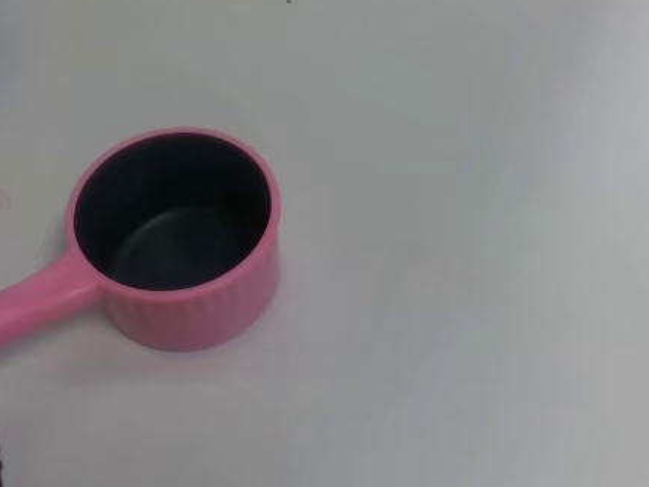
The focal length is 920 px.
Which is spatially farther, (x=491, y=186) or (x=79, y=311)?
(x=491, y=186)

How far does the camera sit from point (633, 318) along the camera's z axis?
412mm

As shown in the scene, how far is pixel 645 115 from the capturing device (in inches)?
19.07

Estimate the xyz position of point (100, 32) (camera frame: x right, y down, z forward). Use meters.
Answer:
(-0.124, -0.117, 0.513)

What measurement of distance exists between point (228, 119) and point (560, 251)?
18.1 centimetres

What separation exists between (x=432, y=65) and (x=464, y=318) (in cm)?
16.2

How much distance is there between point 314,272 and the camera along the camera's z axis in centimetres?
42.4

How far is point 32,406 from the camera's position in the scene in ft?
1.262

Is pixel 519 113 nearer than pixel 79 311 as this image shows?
No

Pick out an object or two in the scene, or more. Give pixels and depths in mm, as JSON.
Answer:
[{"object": "pink pot", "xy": [174, 237], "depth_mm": 426}]

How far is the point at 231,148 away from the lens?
0.387 meters

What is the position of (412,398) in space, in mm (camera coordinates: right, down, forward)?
(37, 65, 388)

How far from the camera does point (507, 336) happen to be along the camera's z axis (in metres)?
0.406

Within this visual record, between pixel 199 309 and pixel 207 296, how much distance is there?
0.010 meters

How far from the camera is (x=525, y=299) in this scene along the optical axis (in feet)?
1.368

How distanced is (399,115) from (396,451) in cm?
18.5

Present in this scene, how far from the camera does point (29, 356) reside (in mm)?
398
